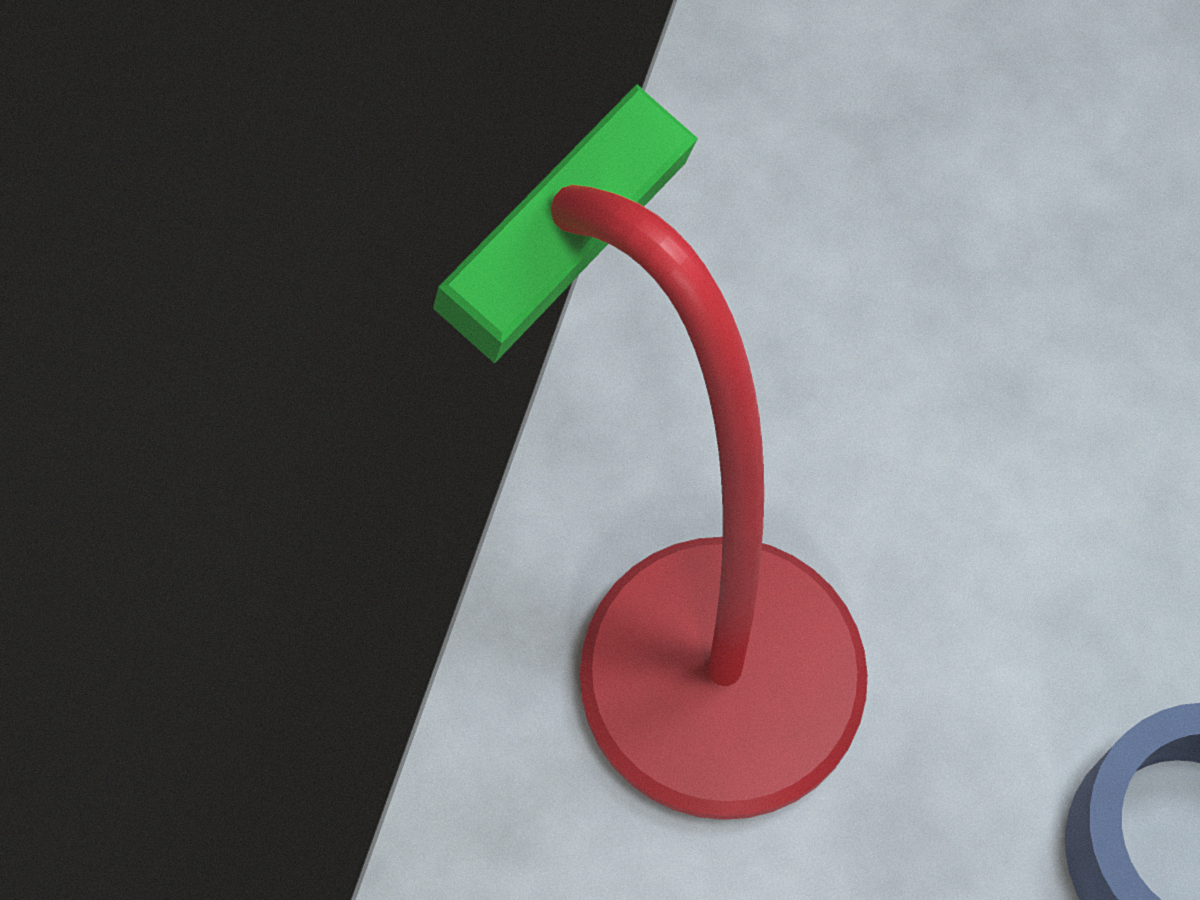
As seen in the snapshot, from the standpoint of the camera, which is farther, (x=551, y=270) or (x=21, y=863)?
(x=21, y=863)

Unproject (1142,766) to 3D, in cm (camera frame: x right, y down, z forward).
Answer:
(22.7, 13.2, 95.0)

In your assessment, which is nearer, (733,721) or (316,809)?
(733,721)

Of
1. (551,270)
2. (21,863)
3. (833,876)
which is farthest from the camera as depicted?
(21,863)

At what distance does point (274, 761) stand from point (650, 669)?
0.938 m

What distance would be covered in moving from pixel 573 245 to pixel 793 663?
0.329 m

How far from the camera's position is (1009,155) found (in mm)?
1060

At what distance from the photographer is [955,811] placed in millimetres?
950

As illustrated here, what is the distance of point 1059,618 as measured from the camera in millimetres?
980

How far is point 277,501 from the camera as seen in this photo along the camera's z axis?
191.0cm

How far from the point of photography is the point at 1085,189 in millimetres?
1054

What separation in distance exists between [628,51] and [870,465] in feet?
3.709

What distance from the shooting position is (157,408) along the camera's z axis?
6.361ft

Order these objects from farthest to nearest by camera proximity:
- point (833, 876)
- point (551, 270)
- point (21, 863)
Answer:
point (21, 863) > point (833, 876) > point (551, 270)

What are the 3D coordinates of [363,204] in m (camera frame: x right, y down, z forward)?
(-0.209, -0.217, 2.010)

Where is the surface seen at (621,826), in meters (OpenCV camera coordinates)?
(0.009, 0.157, 0.946)

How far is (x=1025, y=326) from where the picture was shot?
1.029 m

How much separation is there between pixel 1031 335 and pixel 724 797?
10.24 inches

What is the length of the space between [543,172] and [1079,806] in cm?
119.1

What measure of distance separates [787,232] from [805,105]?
0.067 meters

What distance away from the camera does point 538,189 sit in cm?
67.7

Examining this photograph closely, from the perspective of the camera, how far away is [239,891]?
1.794 metres

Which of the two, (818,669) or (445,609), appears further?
(445,609)
